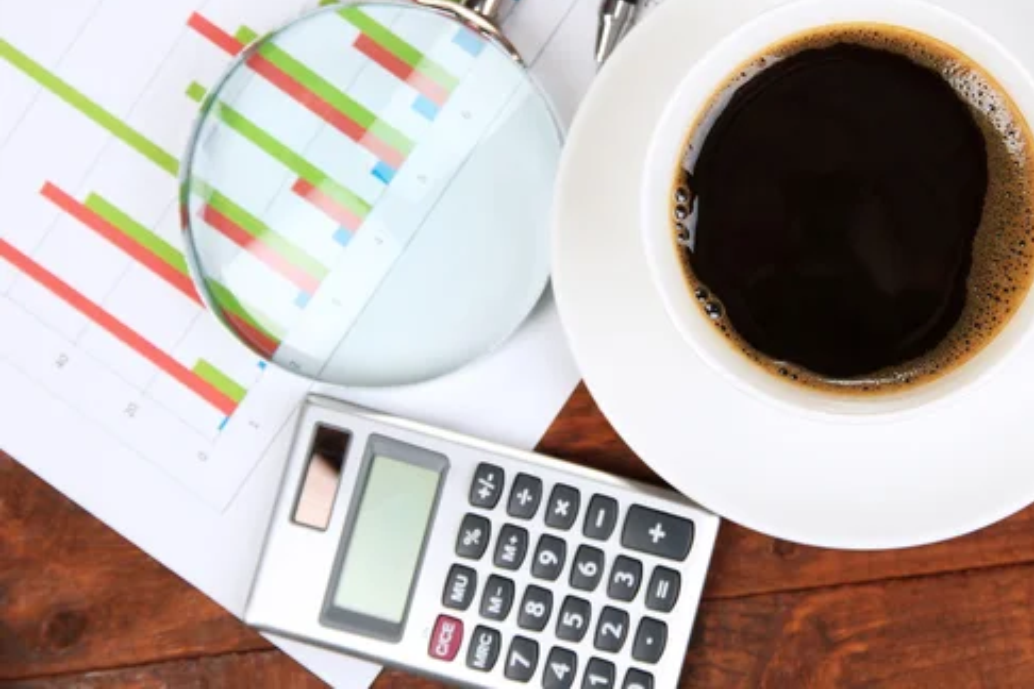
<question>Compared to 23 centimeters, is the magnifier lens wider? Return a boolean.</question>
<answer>False</answer>
